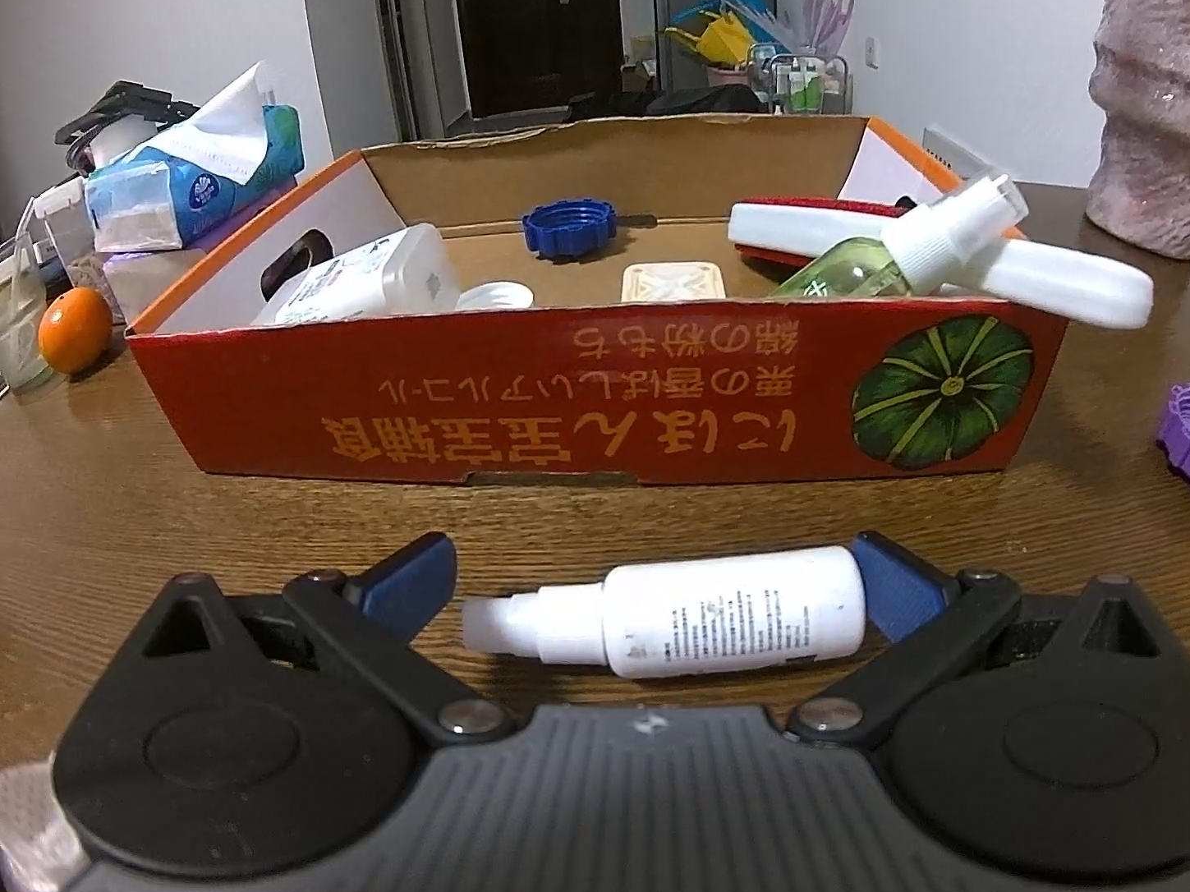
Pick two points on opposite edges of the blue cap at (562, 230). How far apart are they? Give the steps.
True size ≈ 5.2 cm
Edge pixels: (523, 233), (617, 226)
Apparent size = sqrt((617 - 523)^2 + (233 - 226)^2) = 94 px
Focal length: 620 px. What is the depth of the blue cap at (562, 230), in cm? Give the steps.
Depth = focal length * true size / apparent size = 620 * 5.2 / 94 = 34.3 cm
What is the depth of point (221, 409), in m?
0.18
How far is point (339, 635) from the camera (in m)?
0.07
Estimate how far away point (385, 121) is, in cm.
279.8
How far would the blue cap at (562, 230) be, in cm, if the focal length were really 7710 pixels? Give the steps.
Depth = focal length * true size / apparent size = 7710 * 5.2 / 94 = 426.5 cm
